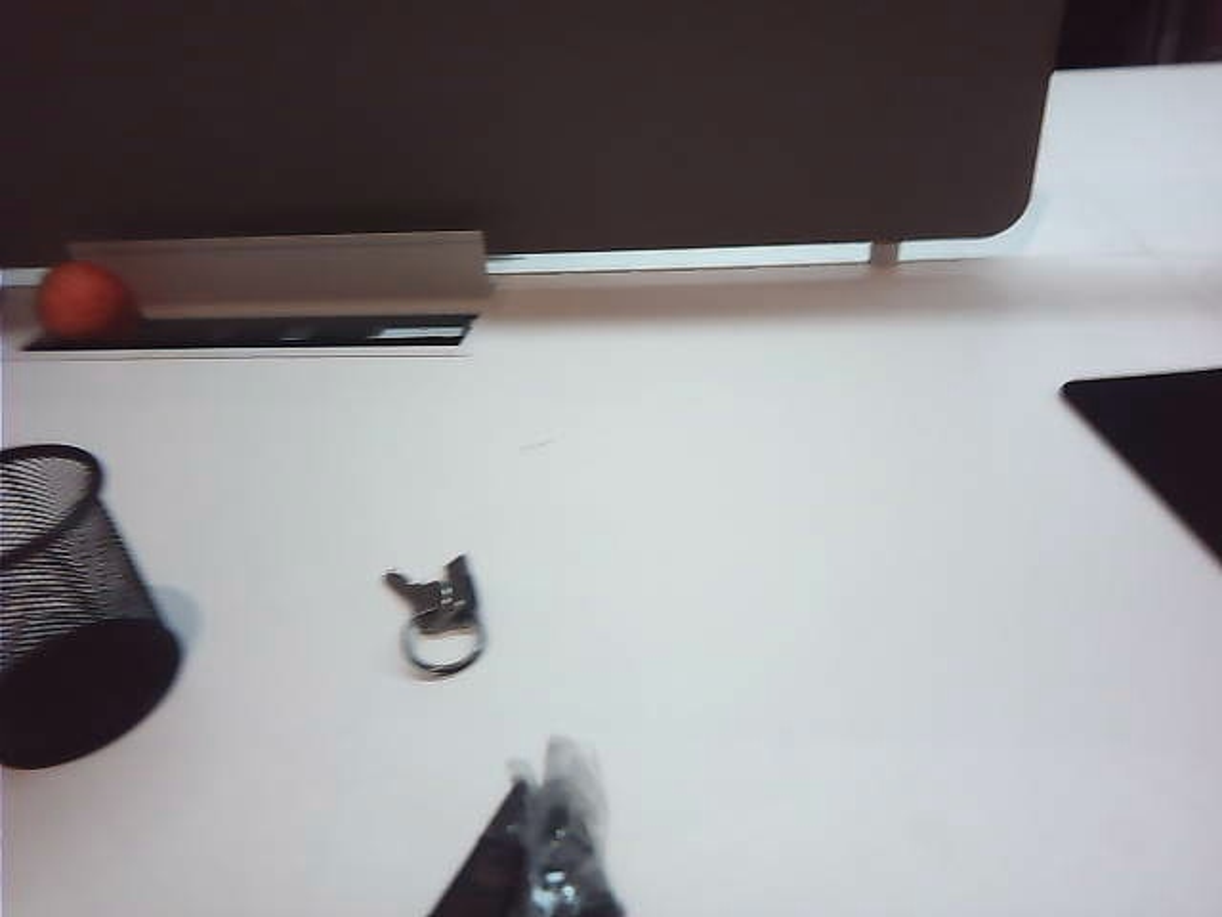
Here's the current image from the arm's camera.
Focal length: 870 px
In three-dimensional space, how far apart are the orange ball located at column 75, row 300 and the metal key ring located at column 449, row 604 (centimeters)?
50.2 centimeters.

